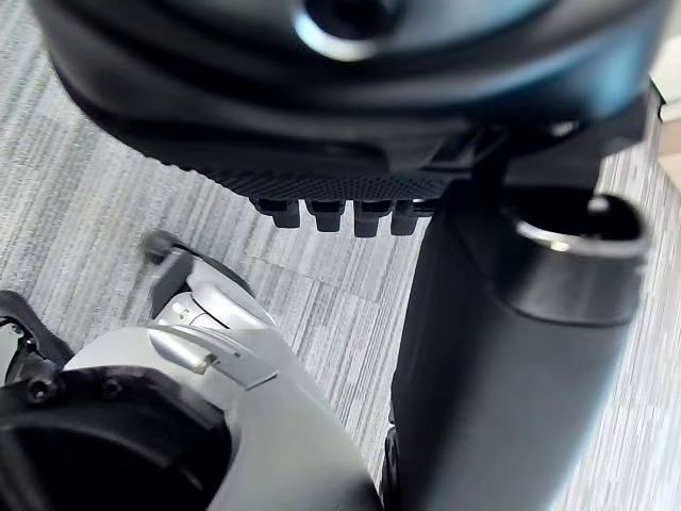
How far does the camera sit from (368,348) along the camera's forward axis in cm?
73.0

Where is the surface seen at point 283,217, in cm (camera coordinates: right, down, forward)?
(-3.0, -2.3, 13.4)

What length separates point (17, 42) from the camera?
42.8 cm

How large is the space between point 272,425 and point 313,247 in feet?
1.842

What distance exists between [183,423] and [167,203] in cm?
53.1

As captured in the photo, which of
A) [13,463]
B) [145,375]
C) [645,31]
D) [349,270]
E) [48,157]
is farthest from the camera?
[349,270]

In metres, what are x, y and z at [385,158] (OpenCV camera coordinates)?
(0.005, -0.017, 0.048)

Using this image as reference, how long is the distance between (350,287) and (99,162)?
48.0 cm

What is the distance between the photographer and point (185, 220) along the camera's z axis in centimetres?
54.2

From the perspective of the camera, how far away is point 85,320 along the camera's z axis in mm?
489

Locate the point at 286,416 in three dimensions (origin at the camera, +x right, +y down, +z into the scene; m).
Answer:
(-0.023, 0.049, 0.108)

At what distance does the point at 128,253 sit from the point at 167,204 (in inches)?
3.89

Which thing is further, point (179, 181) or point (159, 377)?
point (179, 181)

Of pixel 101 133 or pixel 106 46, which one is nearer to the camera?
pixel 106 46

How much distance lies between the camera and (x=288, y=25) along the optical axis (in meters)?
0.037

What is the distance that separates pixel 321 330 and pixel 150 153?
25.15 inches

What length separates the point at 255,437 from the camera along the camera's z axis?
94 mm

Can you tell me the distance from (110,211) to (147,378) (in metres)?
0.520

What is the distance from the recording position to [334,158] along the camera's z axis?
1.89 inches

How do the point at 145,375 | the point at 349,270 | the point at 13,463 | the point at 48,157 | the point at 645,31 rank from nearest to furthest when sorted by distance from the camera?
1. the point at 645,31
2. the point at 13,463
3. the point at 145,375
4. the point at 48,157
5. the point at 349,270

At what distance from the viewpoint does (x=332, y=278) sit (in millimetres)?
675

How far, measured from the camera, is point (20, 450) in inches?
2.86
